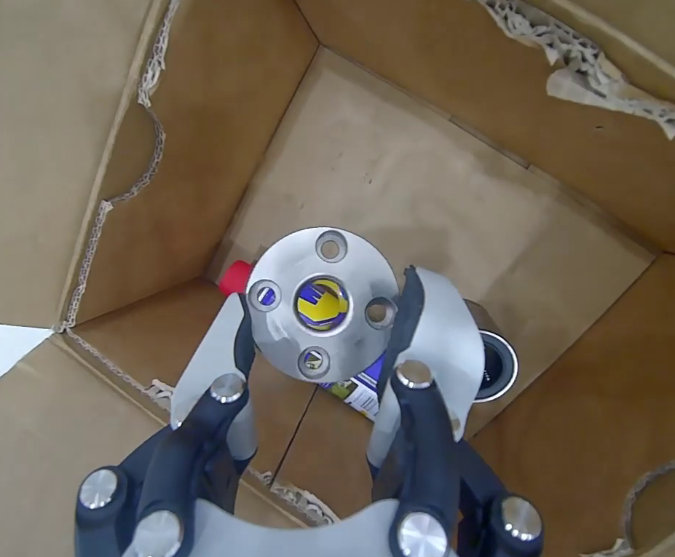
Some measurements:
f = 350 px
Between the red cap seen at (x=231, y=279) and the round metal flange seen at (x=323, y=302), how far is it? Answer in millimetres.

163mm

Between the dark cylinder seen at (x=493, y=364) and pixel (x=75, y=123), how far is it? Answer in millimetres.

252mm

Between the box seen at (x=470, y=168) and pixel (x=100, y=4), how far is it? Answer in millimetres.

233mm

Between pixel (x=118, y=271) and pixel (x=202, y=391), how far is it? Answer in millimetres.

151mm

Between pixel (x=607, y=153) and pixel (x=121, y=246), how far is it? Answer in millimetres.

256mm

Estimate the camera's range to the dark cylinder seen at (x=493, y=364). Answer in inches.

8.8in

